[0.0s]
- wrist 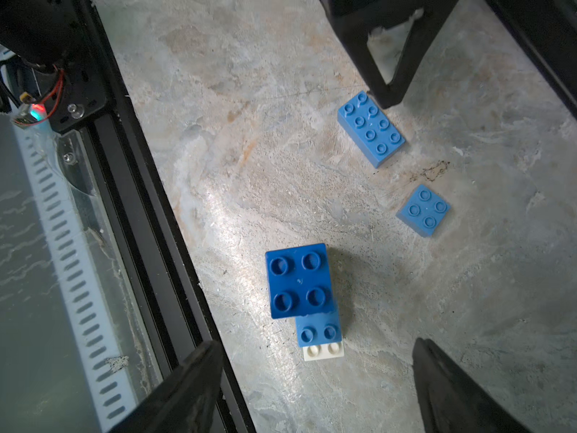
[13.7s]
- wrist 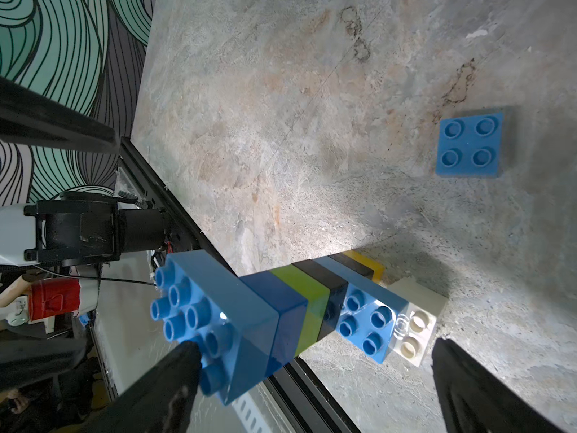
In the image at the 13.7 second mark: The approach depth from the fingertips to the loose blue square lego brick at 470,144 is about 81 mm.
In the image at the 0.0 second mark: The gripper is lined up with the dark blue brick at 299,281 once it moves 7 mm to the left and 2 mm up.
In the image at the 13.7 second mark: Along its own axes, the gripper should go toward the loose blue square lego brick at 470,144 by 90 mm to the right and 59 mm up.
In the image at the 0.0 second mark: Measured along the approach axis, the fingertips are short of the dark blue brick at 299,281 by 35 mm.
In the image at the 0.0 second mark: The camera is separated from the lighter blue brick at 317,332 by 175 mm.
